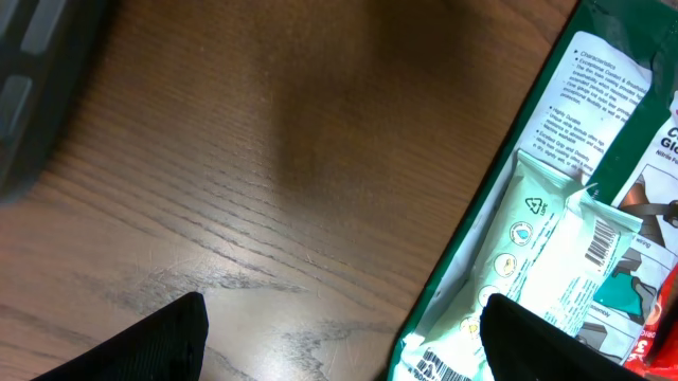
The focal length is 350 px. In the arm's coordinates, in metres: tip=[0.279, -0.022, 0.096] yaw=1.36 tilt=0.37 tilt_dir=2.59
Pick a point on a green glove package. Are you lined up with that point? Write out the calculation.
Green glove package: at (594, 132)
Going straight down, the gripper lands at: (316, 229)
Gap right in the image: about 0.160 m
Gap up in the image: about 0.059 m
Image right, in the arm's axes = (cos(yaw), sin(yaw)) = (cos(1.36), sin(1.36)) = (0.209, 0.978)
Image up, in the arm's axes = (-sin(yaw), cos(yaw)) = (-0.978, 0.209)
Move = gap right * image right + gap up * image up = 0.160 * (0.209, 0.978) + 0.059 * (-0.978, 0.209) = (-0.024, 0.169) m
New position = tip + move = (0.279, -0.022) + (-0.024, 0.169) = (0.255, 0.147) m
Distance to move = sqrt((-0.024)^2 + 0.169^2) = 0.171 m
Lined up (within 0.02 m)? 0.171 >= 0.02, so no
